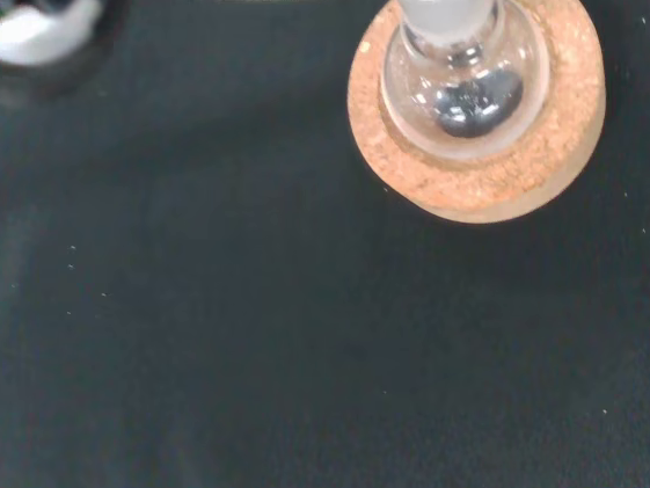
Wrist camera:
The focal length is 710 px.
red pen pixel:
no red pen in this image
3D distance between the spot at column 155, row 187 and the spot at column 400, row 119:
0.12 m
camera depth of the spot at column 636, row 20:
0.23 m
the flask at pixel column 459, row 77 depth value:
0.20 m
